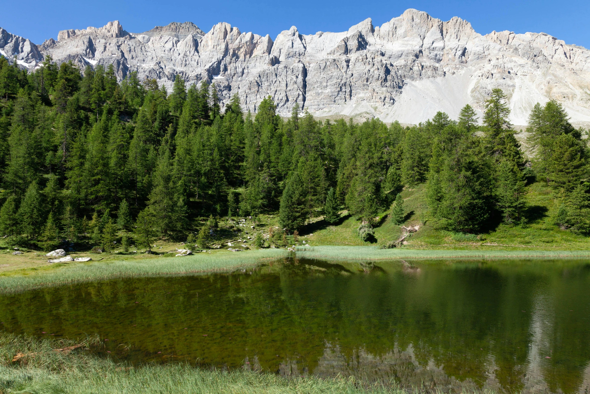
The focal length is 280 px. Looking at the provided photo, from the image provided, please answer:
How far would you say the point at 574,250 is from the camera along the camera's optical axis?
42.1 m

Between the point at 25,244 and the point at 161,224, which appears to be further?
the point at 161,224

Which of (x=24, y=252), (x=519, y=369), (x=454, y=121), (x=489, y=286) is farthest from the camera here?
(x=454, y=121)

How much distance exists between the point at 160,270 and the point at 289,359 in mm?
24110

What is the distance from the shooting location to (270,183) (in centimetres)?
7288

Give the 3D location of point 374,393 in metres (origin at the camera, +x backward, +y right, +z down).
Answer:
(-9.36, 2.65, 6.52)

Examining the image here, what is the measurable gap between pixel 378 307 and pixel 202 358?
12287 mm

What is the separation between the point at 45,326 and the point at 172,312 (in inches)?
262

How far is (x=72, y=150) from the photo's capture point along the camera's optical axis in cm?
6106

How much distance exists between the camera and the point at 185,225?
178ft

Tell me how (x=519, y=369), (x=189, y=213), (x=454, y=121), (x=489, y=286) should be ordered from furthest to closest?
(x=454, y=121) → (x=189, y=213) → (x=489, y=286) → (x=519, y=369)

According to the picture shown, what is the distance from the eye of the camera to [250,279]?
29297 mm

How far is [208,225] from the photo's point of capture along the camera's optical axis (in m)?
55.4

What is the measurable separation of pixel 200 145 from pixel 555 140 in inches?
3089

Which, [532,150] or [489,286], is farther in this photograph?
[532,150]

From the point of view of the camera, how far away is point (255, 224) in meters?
63.5

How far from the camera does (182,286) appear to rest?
85.3 feet

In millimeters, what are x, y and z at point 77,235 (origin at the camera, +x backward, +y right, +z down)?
(-42938, -33240, 5946)

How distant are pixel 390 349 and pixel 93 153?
63957 millimetres

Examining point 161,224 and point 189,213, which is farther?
point 189,213

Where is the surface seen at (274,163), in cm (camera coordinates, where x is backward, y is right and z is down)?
(-7950, -586, -959)

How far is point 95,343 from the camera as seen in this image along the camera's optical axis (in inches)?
549

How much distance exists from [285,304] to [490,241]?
4261 cm
